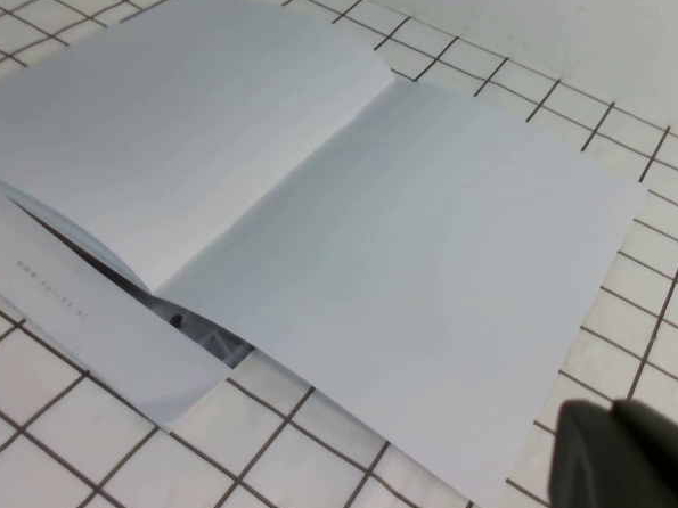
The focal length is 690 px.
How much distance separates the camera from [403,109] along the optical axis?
0.539m

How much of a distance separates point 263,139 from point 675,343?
29.5cm

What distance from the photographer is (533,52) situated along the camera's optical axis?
1.992ft

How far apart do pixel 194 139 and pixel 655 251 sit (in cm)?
32.2

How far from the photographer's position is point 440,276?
1.394 ft

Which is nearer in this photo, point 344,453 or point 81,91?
point 344,453

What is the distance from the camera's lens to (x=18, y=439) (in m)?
0.326

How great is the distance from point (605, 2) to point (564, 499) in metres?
0.530

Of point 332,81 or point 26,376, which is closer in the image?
point 26,376

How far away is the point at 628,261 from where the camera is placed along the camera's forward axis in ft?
1.525

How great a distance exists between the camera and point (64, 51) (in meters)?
0.525

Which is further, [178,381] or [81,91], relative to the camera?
[81,91]

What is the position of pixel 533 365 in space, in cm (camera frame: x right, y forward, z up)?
(11.0, 39.3, -6.3)

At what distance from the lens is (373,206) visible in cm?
45.9

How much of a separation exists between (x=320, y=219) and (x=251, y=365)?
11.7cm

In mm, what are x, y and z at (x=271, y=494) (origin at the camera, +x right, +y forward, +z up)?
(-32, 326, -114)

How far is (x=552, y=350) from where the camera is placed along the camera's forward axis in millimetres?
402
